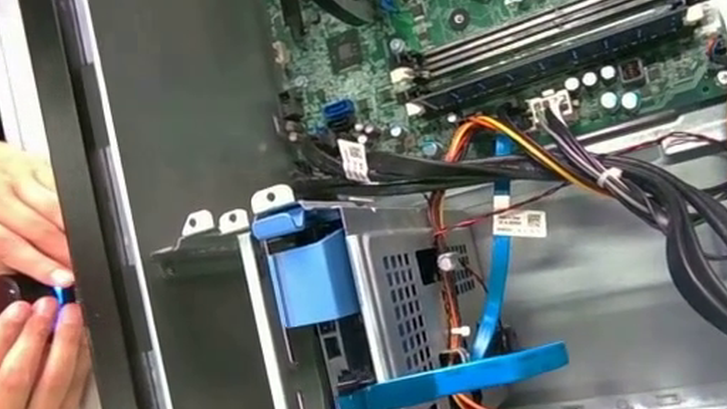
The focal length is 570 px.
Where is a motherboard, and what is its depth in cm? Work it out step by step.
Pixel: (425, 12)
Edges: (271, 26), (720, 26)
Apparent span = 720 - 271 = 449 px
Physical span: about 25.7 cm
Distance = focal length * physical span / apparent span = 570 * 25.7 / 449 = 32.6 cm
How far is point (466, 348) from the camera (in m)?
0.26
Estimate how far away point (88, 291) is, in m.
0.20
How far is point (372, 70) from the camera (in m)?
0.33
